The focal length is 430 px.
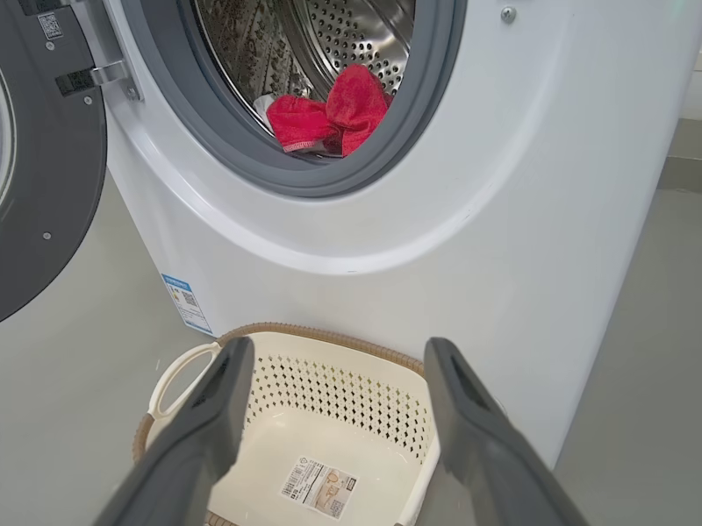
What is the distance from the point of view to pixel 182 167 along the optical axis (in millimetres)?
518

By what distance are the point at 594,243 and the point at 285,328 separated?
342mm

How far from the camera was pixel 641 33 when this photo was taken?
0.775 feet

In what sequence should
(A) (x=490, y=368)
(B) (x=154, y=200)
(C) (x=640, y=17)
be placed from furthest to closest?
(B) (x=154, y=200)
(A) (x=490, y=368)
(C) (x=640, y=17)

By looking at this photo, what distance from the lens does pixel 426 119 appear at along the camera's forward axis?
13.43 inches

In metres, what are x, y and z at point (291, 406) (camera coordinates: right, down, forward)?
(-0.084, 0.199, 0.577)

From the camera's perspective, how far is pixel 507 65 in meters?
0.291

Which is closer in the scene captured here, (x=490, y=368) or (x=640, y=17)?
(x=640, y=17)

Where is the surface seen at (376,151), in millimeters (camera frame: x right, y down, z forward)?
(19, -91, 372)

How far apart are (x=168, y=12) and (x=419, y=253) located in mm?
350

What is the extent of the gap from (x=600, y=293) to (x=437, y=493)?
295 millimetres

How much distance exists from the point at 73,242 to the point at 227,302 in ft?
0.678

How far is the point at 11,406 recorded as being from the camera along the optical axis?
652mm

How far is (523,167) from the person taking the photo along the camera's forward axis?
301 millimetres

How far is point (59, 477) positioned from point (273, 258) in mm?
433

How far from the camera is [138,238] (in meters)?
1.078

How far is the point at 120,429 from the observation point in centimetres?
59.2

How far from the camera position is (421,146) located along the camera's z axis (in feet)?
1.159

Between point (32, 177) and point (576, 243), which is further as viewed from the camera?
point (32, 177)

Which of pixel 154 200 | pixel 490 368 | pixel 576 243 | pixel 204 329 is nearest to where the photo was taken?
pixel 576 243

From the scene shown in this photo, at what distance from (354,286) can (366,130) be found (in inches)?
6.06

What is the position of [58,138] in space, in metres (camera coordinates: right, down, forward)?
(-0.299, -0.128, 0.436)

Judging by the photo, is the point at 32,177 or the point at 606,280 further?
the point at 32,177
